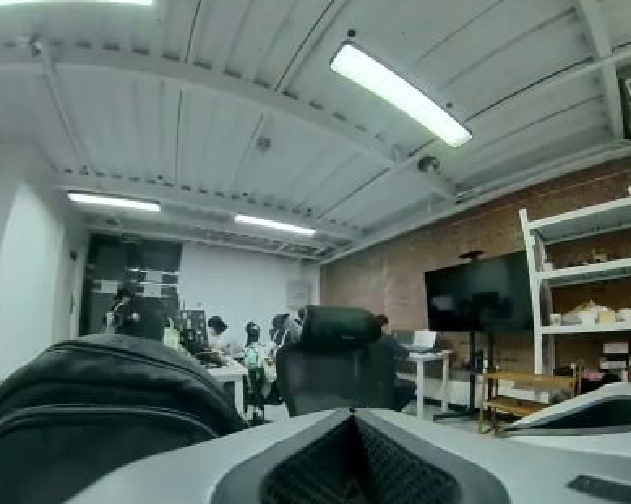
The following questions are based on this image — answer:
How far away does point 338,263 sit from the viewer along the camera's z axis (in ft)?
17.095

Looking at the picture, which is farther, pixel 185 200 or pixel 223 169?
pixel 185 200

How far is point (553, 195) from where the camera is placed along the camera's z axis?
182.6 centimetres

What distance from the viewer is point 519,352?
1.841 m

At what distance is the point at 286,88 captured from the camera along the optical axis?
1.857 metres

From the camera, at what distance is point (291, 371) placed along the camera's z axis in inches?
29.40

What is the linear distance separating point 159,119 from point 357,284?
3794 mm

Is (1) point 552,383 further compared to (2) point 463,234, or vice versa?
(2) point 463,234

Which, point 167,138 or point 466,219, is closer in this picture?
point 167,138

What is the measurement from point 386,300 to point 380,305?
0.541 ft

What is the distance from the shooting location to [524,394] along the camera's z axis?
64.84 inches

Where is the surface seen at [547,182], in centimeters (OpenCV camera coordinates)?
(236.4, -83.2, 190.5)

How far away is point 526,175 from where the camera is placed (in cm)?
209.5

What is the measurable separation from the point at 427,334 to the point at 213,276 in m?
3.674

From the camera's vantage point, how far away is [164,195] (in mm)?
3176

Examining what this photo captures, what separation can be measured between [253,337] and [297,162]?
2.312 metres

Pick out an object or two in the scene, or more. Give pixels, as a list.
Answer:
- backpack (91, 404)

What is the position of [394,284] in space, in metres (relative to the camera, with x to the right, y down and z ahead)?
(1.231, 0.491, 3.655)
